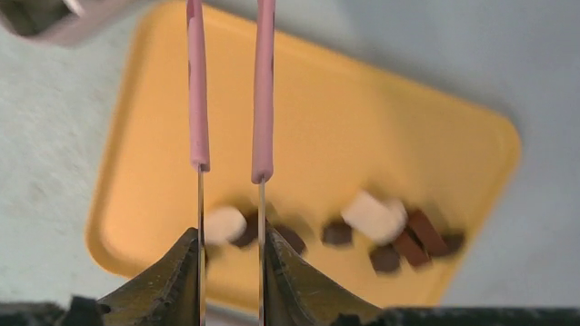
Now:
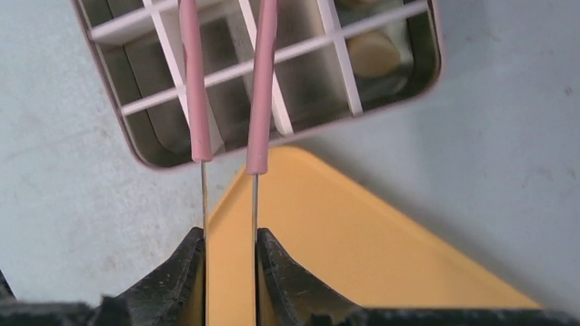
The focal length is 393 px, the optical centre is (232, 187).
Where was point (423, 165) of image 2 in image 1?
out of view
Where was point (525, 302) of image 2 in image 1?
[437, 102]
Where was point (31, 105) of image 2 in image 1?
out of view
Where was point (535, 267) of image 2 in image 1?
[437, 65]
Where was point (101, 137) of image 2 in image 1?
out of view
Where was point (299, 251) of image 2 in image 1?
[218, 116]
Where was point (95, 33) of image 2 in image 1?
out of view
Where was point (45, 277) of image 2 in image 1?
out of view
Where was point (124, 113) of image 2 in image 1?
out of view
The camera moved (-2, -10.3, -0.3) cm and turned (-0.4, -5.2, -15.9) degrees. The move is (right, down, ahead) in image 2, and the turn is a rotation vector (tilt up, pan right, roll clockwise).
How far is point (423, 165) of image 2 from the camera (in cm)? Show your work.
Match in image 1: out of view, so can't triangulate
Depth ≈ 27.1 cm
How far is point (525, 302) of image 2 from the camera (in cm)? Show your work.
Match in image 1: (437, 102)
Lens distortion: small
Without the rotation = (437, 102) rotated by (0.4, 5.2, 15.9) degrees = (502, 162)
Parallax in y = 162 - 302 = -140 px
Pixels from centre = 162 - 187 = -25 px
Depth = (focal length * move down - pixels from centre * move ahead) / parallax = (393 * (-10.3) - (-25) * (-0.3)) / (-140) = (-4047.9 - 7.5) / (-140) = -4055.4 / (-140) = 29.0 cm
